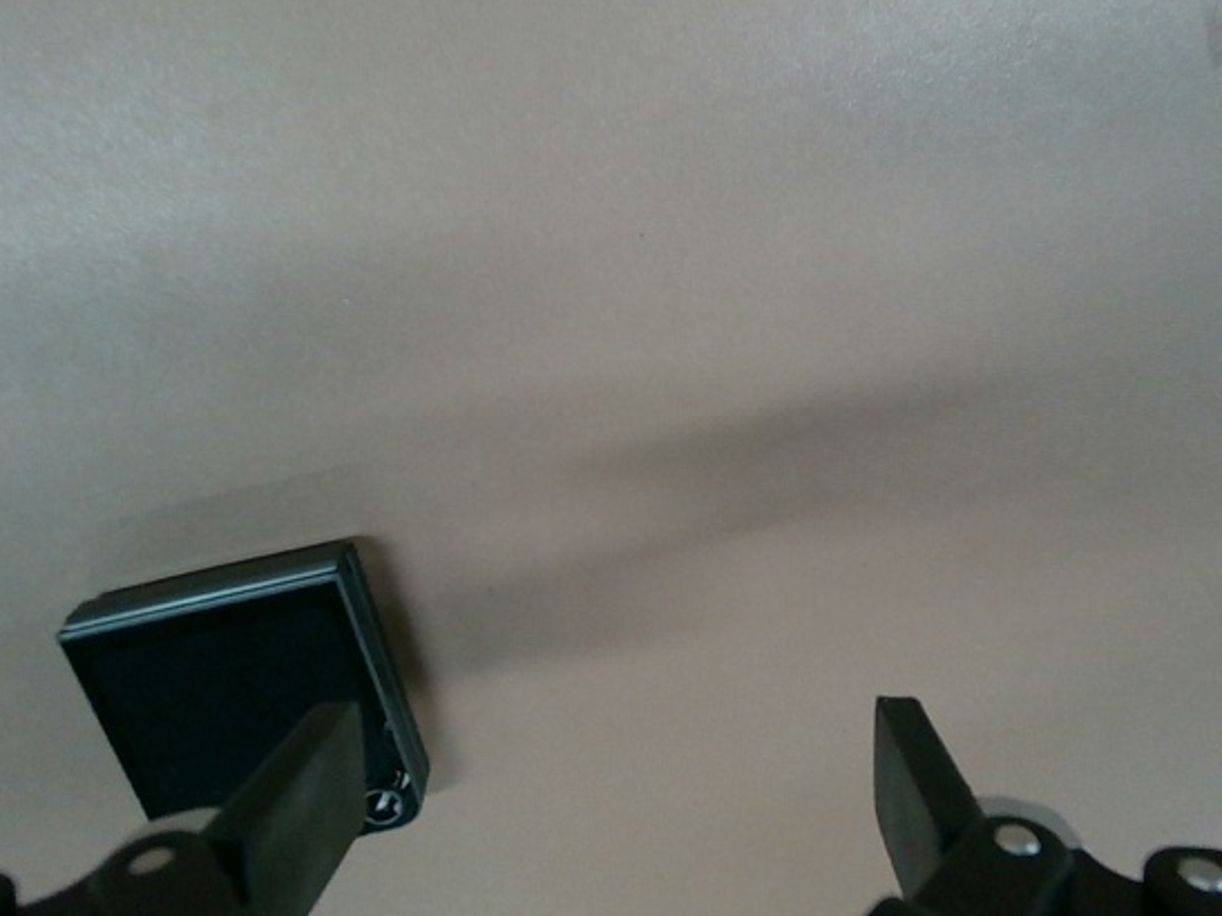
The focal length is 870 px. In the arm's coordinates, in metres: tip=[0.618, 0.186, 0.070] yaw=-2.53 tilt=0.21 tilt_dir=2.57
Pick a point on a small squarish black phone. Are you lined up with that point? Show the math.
Small squarish black phone: at (237, 673)
Where the gripper would land: (616, 539)
Gap right in the picture ≈ -0.100 m
Gap up in the picture ≈ -0.025 m
Picture right, in the arm's axes = (cos(yaw), sin(yaw)) = (cos(-2.53), sin(-2.53)) = (-0.819, -0.574)
Picture up, in the arm's axes = (-sin(yaw), cos(yaw)) = (0.574, -0.819)
Move = gap right * picture right + gap up * picture up = -0.100 * (-0.819, -0.574) + (-0.025) * (0.574, -0.819) = (0.068, 0.078) m
Target = tip + move = (0.618, 0.186) + (0.068, 0.078) = (0.686, 0.264) m
Length of the move = sqrt(0.068^2 + 0.078^2) = 0.103 m
Lined up (within 0.02 m)? 0.103 >= 0.02, so no
